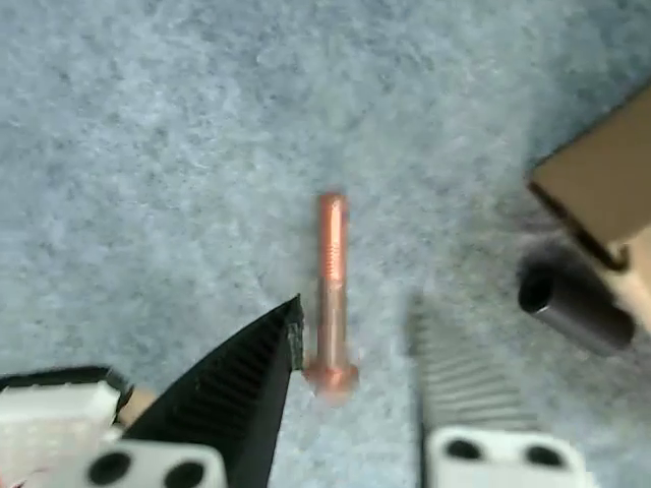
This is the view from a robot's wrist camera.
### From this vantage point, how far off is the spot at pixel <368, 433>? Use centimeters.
About 19.7 centimeters

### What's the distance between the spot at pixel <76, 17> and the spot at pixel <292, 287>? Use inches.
About 4.1 inches

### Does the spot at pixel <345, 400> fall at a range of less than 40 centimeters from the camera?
Yes

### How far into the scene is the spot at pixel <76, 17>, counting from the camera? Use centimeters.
About 13.0 centimeters

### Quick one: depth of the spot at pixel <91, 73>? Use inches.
About 5.4 inches

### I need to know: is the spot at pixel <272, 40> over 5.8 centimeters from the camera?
Yes

